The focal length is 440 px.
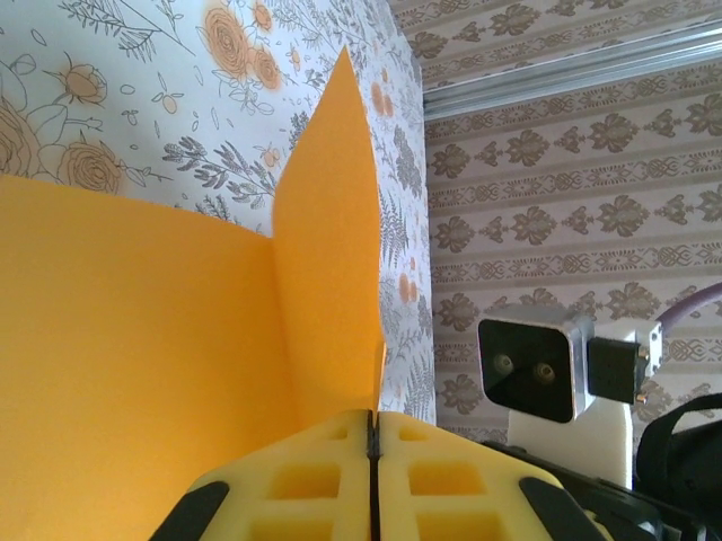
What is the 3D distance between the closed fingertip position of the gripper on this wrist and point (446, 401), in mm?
702

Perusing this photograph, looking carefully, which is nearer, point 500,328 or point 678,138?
point 500,328

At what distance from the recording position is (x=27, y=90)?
0.17 m

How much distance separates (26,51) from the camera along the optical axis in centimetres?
16.9

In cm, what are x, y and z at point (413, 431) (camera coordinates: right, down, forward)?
(0.9, 2.9, 8.0)

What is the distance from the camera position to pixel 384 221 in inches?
21.19

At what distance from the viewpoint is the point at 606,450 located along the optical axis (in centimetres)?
19.3

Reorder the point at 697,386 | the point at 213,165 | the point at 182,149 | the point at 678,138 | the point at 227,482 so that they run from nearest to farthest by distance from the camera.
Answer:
1. the point at 227,482
2. the point at 182,149
3. the point at 213,165
4. the point at 697,386
5. the point at 678,138

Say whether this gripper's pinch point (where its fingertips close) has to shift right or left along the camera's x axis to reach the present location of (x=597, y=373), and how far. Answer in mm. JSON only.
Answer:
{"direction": "right", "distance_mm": 88}

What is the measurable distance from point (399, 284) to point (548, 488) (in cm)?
50.1

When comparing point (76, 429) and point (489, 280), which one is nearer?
point (76, 429)

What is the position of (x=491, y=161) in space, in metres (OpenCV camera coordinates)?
(0.229, -0.198, 0.794)

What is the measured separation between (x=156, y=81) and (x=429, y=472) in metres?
0.23

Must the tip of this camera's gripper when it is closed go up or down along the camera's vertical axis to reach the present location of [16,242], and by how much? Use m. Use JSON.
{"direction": "up", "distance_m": 0.045}

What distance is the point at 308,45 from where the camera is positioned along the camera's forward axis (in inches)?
15.05

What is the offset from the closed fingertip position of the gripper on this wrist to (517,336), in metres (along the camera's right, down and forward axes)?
(0.060, -0.008, 0.084)

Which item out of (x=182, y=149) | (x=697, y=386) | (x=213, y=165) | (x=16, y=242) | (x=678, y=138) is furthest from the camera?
(x=678, y=138)

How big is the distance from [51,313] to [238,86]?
0.627 feet

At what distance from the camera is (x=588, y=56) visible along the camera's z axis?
28.22 inches

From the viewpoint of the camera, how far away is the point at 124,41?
0.21m

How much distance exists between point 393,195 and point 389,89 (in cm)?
14.6

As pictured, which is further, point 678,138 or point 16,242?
point 678,138

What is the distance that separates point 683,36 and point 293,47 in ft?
2.11

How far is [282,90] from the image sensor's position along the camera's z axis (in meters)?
0.34

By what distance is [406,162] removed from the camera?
629mm

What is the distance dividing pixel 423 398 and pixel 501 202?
374 mm

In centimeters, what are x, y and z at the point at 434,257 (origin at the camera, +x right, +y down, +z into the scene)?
(12.8, -2.5, 80.7)
